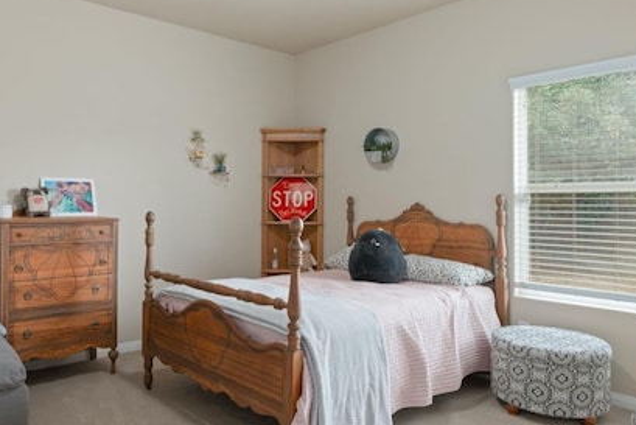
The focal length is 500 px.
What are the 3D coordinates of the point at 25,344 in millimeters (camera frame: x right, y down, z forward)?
(-1904, 861, 3099)

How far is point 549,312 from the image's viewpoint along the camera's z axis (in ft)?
11.9

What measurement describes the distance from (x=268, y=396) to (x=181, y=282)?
42.4 inches

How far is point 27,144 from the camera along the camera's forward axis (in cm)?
351

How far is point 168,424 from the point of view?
277 centimetres

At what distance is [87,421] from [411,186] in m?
3.00

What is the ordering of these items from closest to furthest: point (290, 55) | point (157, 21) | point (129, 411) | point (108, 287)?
1. point (129, 411)
2. point (108, 287)
3. point (157, 21)
4. point (290, 55)

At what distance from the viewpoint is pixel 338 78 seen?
495 centimetres

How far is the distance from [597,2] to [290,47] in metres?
2.72

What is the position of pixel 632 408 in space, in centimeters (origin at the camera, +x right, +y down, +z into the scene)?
(184, 116, 325)

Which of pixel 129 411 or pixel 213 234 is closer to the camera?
pixel 129 411

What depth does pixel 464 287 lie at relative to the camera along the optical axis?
3544mm

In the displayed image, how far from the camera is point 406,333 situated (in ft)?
9.38

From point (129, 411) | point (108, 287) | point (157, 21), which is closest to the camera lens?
point (129, 411)

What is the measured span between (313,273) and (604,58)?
2468mm

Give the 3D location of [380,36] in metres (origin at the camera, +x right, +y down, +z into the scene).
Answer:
(0.55, -1.60, 4.60)

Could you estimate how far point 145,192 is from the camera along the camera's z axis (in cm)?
419

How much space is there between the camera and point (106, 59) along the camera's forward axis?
154 inches

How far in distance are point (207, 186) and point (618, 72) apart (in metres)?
3.24

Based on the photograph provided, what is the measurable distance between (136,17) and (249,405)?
329 cm

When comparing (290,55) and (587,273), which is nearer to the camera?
(587,273)

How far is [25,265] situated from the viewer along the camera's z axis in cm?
310

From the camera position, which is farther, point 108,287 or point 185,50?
point 185,50
